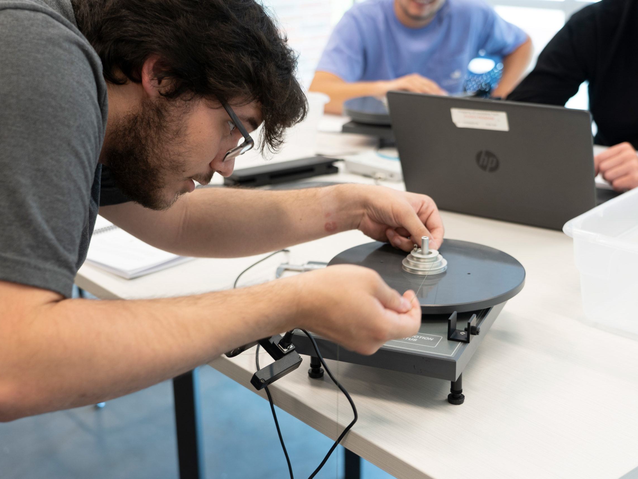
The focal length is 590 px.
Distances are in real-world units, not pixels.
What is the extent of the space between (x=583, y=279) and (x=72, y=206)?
2.35ft

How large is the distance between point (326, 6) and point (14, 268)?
4.56m

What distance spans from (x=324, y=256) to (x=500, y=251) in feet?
1.15

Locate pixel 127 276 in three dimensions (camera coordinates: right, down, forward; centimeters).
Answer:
(-35, 7, 108)

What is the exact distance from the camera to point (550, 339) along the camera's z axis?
0.86m

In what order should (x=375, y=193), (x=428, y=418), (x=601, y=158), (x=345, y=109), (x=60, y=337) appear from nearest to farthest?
(x=60, y=337)
(x=428, y=418)
(x=375, y=193)
(x=601, y=158)
(x=345, y=109)

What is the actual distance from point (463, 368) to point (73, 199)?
0.47 m

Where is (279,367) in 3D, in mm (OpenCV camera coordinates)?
(-48, 158, 734)

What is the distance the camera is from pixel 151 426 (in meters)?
1.91

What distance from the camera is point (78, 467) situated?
67.6 inches

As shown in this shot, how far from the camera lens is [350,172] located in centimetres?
170

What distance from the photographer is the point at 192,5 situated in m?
0.75

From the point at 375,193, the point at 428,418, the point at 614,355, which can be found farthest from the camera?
the point at 375,193

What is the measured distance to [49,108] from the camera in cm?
57

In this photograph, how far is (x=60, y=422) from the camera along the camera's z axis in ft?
6.32

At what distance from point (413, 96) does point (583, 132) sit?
363 millimetres

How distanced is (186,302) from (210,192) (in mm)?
496

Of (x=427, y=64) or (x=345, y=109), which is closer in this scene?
(x=345, y=109)

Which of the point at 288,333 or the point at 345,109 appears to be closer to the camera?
the point at 288,333

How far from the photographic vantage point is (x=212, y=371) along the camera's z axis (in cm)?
221

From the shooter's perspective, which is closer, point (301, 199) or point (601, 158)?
point (301, 199)

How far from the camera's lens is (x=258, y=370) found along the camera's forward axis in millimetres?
773

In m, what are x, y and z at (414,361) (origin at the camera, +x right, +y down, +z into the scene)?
(0.11, 0.14, 0.70)
